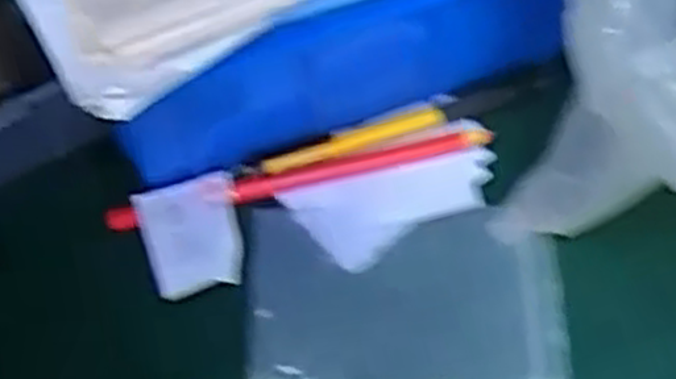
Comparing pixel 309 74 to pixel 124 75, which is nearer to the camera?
pixel 124 75

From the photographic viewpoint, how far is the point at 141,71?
0.367 m

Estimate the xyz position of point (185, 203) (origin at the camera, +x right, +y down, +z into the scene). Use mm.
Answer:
(-67, 6, 438)

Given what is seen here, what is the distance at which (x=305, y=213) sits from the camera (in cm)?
44.5

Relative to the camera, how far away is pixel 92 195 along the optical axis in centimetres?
47.7

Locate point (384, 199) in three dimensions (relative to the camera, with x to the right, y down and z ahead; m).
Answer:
(0.020, 0.004, 0.444)

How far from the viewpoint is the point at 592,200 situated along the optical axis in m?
0.415

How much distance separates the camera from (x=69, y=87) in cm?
37.0

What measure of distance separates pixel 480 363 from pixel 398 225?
0.232 ft

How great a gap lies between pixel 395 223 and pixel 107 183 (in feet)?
0.462

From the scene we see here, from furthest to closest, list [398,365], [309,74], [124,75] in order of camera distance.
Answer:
[309,74]
[398,365]
[124,75]

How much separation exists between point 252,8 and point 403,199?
0.124 meters

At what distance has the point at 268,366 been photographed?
402 mm

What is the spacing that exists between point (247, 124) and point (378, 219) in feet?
0.247

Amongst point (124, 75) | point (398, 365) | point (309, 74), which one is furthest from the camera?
point (309, 74)

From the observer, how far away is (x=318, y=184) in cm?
45.0

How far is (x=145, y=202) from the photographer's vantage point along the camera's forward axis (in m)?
0.439

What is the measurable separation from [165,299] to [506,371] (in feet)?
0.470

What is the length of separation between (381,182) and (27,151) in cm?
15.7

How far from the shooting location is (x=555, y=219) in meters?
0.421

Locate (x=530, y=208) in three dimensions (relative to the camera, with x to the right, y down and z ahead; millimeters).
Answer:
(81, 8, 424)

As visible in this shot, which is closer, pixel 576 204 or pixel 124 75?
pixel 124 75

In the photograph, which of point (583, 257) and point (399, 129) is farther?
point (399, 129)
